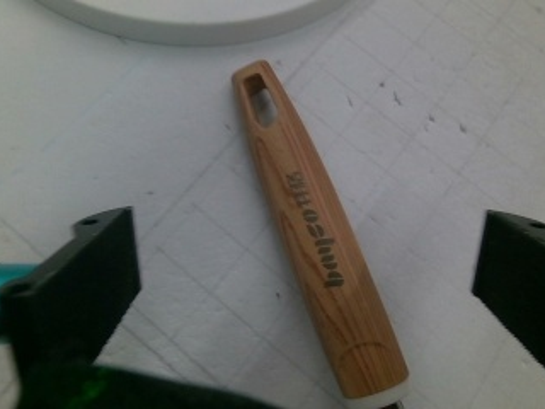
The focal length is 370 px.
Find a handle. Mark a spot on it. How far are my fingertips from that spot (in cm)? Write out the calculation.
Where the fingertips would meet: at (302, 225), depth ≈ 11.2 cm
Handle: at (309, 230), depth ≈ 11.6 cm
Forward = object depth − fingertip depth = 11.6 − 11.2 = 0.4 cm
Right of the fingertips ≈ 0.2 cm
Down from the fingertips ≈ 0.2 cm
Distance = √(forward² + right² + down²) = √(0.4² + 0.2² + 0.2²) = 0.5 cm
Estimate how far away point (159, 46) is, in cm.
14.8
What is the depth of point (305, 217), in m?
0.117
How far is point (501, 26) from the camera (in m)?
0.170
